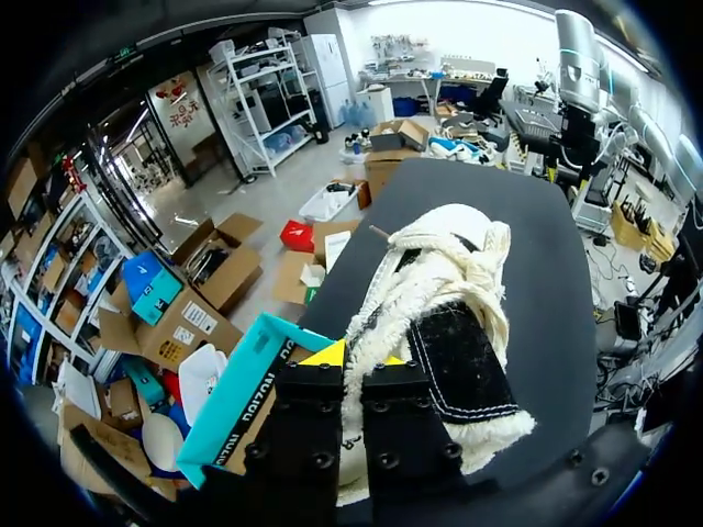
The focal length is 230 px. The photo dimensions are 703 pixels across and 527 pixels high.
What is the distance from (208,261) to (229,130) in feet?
7.184

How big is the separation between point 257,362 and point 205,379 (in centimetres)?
104.1

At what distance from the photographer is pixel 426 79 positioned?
10.586ft

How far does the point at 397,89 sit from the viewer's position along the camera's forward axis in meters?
3.711

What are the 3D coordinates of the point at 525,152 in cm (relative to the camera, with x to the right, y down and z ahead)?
(114.1, -70.0, 110.9)

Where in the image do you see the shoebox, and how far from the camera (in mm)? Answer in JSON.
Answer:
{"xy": [236, 396], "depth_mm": 303}

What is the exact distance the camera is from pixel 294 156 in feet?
10.628

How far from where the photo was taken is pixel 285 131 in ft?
9.651

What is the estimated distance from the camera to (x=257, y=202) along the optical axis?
98.81 inches

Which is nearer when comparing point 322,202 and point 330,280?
point 330,280

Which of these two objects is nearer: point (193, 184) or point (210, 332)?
point (210, 332)

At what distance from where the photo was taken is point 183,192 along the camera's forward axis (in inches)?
123.77

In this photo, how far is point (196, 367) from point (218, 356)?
0.542ft

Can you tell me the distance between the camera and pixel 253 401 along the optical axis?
333mm

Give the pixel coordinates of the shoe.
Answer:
[450, 298]

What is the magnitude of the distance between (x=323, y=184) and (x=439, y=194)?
191.7cm

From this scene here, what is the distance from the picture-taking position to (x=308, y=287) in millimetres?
1032

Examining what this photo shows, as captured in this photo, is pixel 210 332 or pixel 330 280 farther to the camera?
pixel 210 332

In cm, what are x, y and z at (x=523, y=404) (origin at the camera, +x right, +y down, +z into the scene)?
(30.4, 26.5, 26.8)
